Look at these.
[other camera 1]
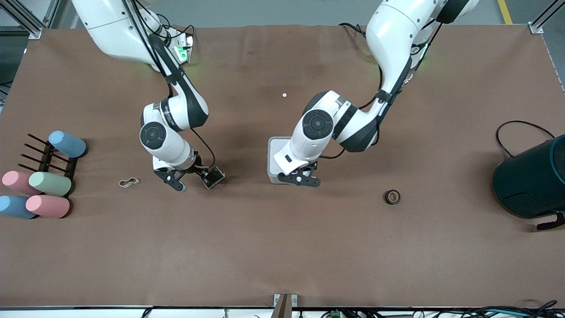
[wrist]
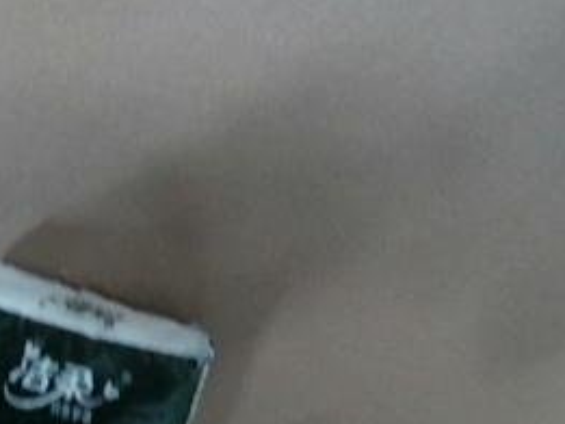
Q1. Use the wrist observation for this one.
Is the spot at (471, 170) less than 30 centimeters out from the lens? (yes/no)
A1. Yes

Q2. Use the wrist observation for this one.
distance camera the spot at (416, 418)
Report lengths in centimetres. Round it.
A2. 19

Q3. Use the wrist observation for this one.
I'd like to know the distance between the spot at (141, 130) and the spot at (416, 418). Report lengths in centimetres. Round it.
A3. 9

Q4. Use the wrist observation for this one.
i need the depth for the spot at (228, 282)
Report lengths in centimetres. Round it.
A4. 18

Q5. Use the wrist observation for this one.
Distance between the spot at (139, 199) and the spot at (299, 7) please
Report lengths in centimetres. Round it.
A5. 5

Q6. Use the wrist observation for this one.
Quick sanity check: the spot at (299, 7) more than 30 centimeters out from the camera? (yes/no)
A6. No

